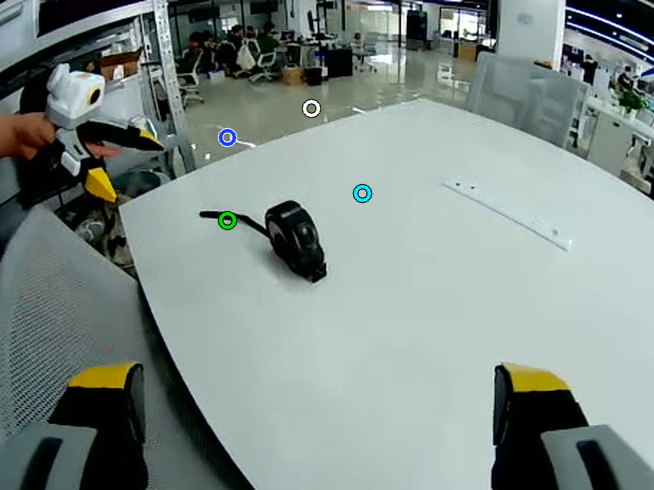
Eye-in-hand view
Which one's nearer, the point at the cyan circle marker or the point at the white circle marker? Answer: the point at the cyan circle marker
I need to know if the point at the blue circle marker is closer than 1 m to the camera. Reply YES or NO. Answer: NO
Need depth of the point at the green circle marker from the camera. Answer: 0.52 m
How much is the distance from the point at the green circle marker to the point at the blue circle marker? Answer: 2.78 m
